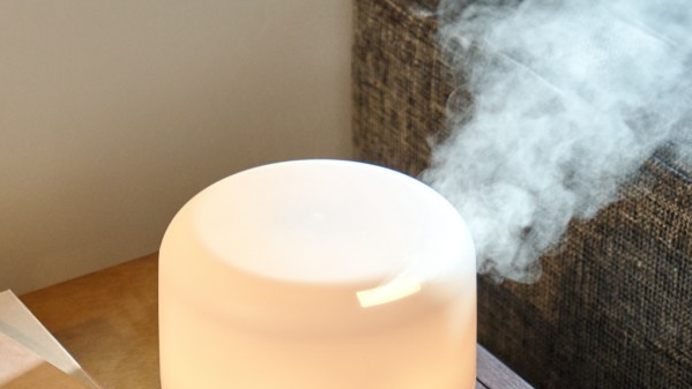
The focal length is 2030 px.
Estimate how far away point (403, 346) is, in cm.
101.3
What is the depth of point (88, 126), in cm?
128.6
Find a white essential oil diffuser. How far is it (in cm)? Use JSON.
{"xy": [317, 318], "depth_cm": 99.7}
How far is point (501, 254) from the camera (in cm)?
128.0
